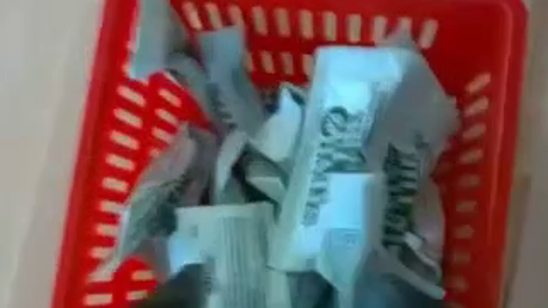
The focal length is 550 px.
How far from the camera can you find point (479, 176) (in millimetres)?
146

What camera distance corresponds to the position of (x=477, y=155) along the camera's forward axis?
14.8 cm

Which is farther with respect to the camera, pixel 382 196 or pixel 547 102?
pixel 547 102

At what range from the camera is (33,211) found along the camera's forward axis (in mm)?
210

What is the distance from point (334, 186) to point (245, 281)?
0.03 m

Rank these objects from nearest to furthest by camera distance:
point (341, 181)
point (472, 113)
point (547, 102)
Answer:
point (341, 181) < point (472, 113) < point (547, 102)

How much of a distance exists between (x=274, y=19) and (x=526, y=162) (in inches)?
3.92

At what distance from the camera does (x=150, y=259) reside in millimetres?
157

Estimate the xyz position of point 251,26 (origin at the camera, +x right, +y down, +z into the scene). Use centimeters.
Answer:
(-0.7, -3.7, 16.5)

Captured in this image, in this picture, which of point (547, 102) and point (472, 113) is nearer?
point (472, 113)

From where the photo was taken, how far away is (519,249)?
0.613 feet

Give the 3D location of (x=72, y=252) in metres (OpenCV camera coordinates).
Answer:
(-0.055, 0.027, 0.146)

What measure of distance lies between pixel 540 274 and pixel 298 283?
97mm

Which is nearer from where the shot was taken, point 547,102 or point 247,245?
point 247,245

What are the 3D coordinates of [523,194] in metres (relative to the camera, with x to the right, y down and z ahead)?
(0.084, 0.014, 0.190)

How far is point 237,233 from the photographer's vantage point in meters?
0.14

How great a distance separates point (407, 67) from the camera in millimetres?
143

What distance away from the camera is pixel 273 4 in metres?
0.16

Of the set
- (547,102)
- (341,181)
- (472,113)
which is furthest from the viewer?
(547,102)

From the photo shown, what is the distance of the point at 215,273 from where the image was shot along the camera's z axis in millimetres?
135

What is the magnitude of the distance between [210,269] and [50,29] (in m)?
0.14

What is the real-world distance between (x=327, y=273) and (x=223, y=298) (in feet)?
0.08

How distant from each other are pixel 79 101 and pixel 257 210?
0.344 feet
